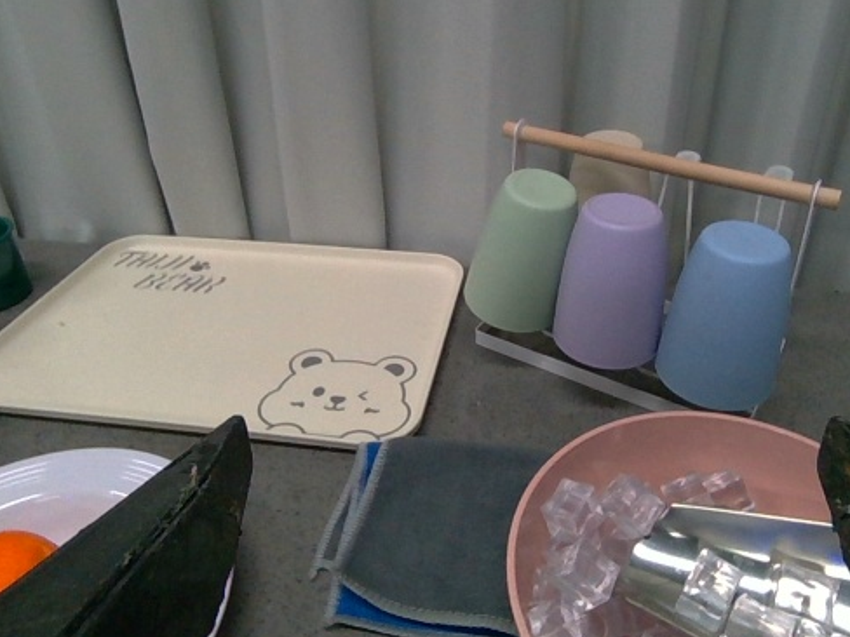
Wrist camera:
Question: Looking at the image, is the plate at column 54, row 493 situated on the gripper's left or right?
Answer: left

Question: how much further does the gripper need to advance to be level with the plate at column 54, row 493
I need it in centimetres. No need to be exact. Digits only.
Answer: 23

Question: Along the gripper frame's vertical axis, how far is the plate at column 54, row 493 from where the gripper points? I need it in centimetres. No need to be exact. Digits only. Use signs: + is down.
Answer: 26

